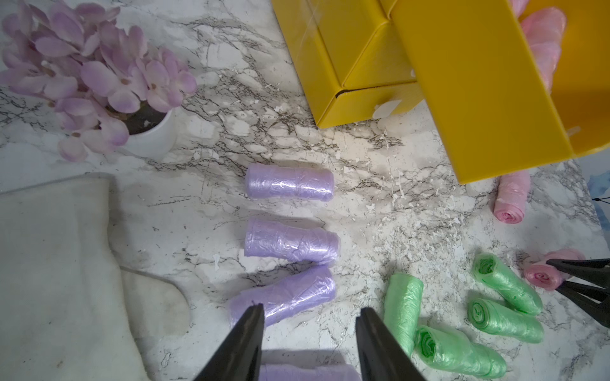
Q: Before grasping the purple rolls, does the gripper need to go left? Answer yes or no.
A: yes
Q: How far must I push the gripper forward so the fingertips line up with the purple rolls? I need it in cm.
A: 11.0cm
